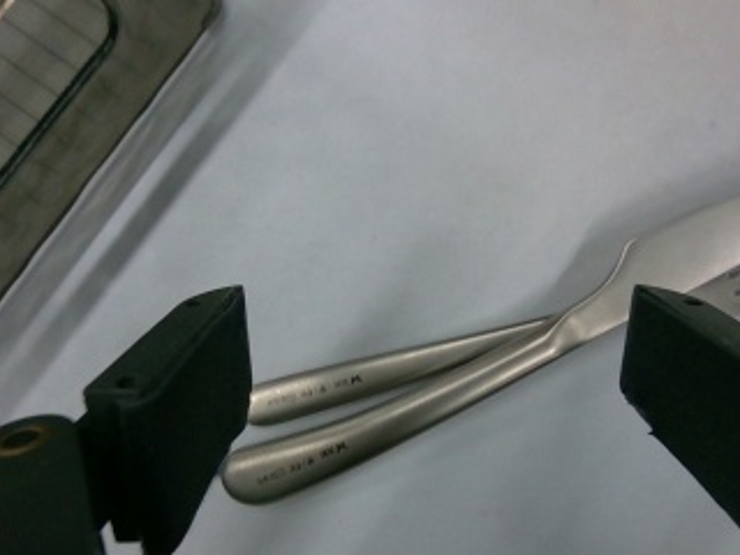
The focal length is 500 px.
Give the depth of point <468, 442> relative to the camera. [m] 0.153 m or so.
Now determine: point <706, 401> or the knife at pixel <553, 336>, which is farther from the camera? My answer is the knife at pixel <553, 336>.
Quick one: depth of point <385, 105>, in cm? Maybe 16.3 cm.
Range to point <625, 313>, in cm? 14.2 cm or so.
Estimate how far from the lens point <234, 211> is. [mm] Around 162 mm.
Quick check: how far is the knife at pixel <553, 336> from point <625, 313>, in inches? Around 0.8 in, point to point.
